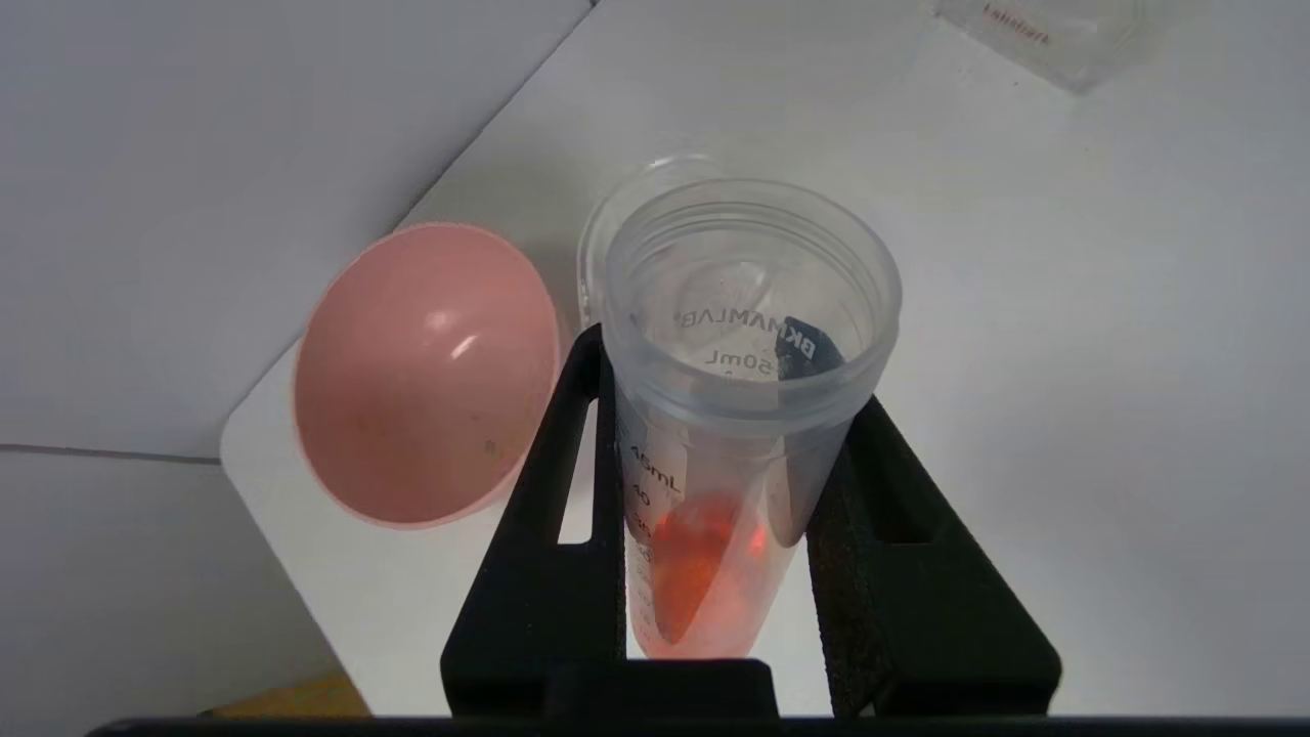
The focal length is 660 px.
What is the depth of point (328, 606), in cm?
40.6
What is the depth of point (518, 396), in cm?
37.0
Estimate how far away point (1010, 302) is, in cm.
31.7
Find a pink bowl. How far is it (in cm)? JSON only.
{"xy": [430, 346], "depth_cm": 38.1}
